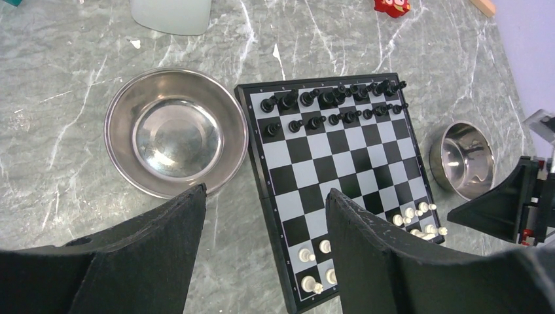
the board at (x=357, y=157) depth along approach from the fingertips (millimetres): 175
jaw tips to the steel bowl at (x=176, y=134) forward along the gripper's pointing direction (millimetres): 141
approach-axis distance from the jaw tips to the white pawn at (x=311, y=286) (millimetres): 13
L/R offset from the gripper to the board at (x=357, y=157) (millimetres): 119 to the right
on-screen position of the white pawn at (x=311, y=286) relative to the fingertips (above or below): below
